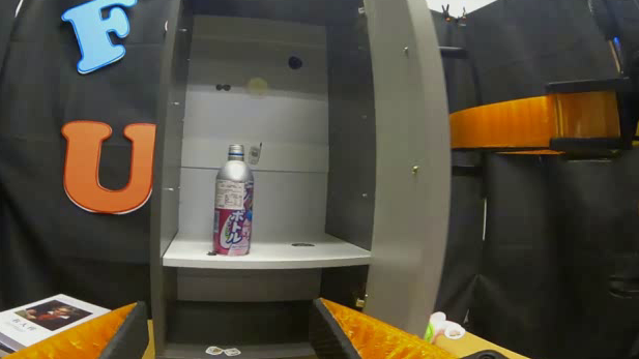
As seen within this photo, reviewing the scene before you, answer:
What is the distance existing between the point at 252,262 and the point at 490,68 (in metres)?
1.194

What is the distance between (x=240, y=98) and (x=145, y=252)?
0.532 meters

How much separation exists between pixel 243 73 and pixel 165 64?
13.73 inches

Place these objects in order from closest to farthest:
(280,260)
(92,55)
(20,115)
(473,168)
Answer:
(280,260), (20,115), (92,55), (473,168)

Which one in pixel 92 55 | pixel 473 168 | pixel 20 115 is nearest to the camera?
pixel 20 115

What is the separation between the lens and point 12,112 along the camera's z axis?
631 millimetres

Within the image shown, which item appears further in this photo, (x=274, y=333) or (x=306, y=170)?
(x=306, y=170)

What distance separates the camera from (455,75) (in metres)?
1.201

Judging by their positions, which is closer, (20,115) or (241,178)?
(241,178)

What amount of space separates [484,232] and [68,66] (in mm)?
1642

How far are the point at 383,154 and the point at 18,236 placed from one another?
3.251 ft

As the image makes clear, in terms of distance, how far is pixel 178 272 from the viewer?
66.0cm

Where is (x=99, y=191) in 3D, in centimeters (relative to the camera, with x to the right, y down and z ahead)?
(-59.1, 4.7, 75.7)

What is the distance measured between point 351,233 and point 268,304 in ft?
0.889

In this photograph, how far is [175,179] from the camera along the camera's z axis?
58.6 centimetres

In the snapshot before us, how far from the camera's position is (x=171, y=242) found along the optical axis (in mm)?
539

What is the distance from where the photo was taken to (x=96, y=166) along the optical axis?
765mm

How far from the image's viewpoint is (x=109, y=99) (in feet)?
2.651

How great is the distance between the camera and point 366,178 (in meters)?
0.614

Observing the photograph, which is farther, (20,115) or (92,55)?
(92,55)

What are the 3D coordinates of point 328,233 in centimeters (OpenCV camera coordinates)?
(2.6, 14.7, 79.1)

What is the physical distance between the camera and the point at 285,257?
19.98 inches

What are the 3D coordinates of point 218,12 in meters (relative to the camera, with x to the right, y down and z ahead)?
(-0.233, -0.475, 0.702)
